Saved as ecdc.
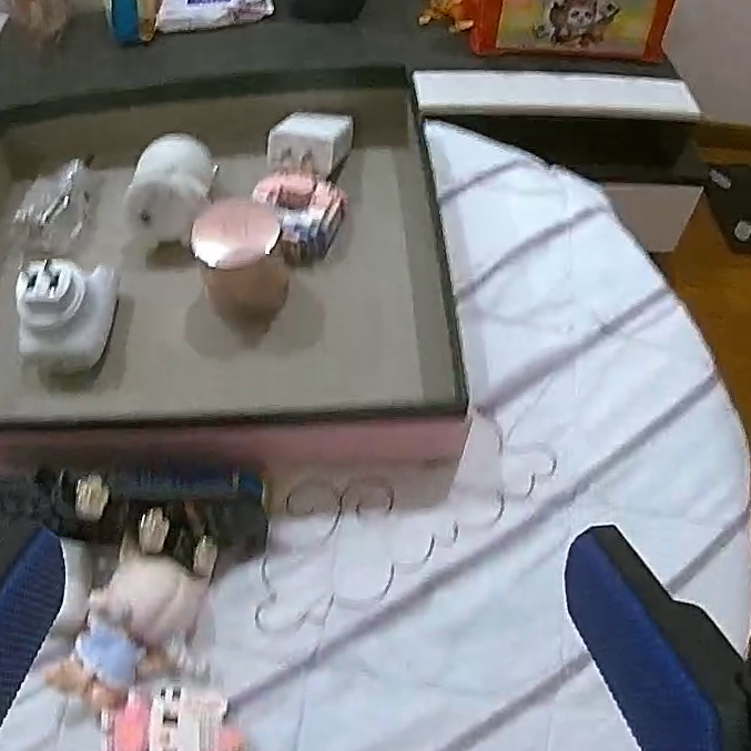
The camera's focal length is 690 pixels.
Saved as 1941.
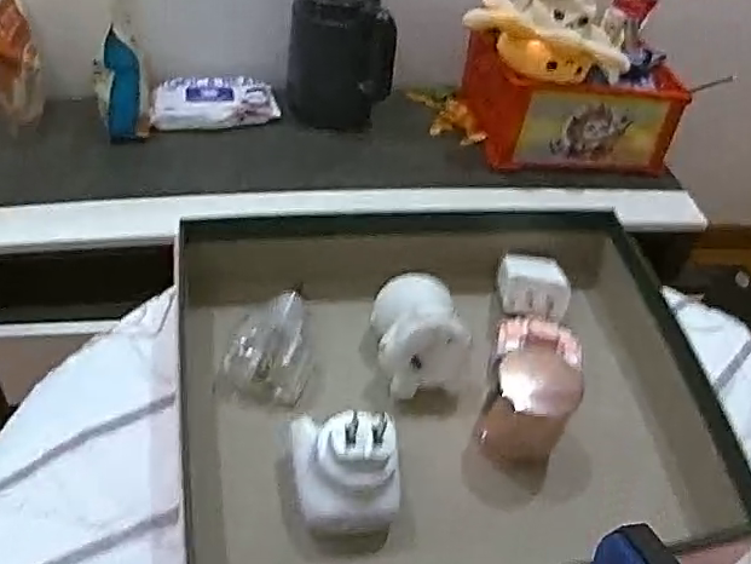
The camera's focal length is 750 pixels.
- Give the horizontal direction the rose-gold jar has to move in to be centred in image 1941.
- Left
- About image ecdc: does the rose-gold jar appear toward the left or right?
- Left
